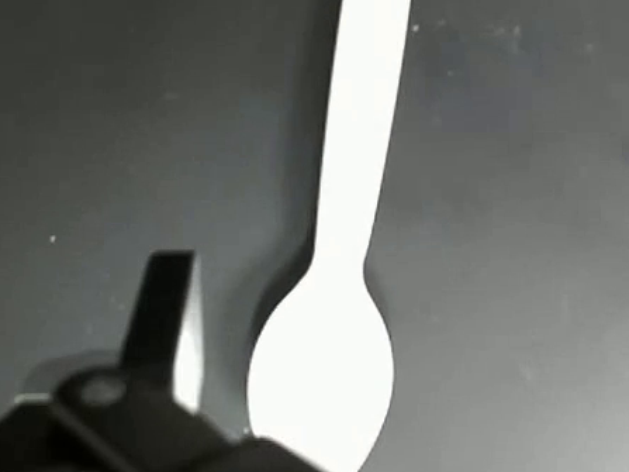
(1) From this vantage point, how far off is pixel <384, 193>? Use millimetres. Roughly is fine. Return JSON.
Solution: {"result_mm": 223}
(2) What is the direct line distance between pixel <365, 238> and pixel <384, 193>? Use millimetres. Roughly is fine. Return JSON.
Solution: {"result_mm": 11}
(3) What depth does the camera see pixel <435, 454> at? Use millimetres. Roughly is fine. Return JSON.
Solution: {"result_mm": 249}
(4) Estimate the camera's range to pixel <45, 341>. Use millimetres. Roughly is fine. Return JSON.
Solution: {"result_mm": 236}
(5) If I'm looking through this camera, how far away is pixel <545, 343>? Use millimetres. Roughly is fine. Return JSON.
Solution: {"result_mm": 237}
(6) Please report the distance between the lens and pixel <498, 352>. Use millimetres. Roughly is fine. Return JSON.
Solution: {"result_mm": 238}
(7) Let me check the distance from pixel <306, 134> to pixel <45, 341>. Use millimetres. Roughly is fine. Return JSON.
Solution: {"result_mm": 77}
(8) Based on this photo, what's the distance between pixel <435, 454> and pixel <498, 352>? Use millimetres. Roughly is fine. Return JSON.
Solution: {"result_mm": 30}
